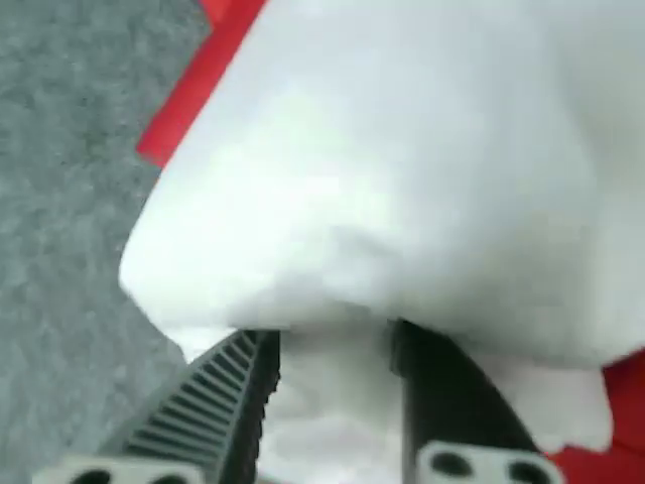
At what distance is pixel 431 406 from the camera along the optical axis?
88 millimetres

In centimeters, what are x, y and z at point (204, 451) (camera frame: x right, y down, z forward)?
(-2.0, 3.6, 8.0)

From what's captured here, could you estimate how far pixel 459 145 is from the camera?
116mm

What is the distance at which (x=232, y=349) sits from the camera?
0.107 m

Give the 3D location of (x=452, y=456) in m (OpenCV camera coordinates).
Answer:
(0.021, 0.035, 0.074)

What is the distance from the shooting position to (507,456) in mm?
73

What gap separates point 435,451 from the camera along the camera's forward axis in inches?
2.88

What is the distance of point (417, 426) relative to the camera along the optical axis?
0.083 m

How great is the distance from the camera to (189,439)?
0.268ft

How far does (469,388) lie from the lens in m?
0.094

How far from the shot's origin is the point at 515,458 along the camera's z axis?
0.073 m

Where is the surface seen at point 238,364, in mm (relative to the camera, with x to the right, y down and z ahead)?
(-19, 28, 103)
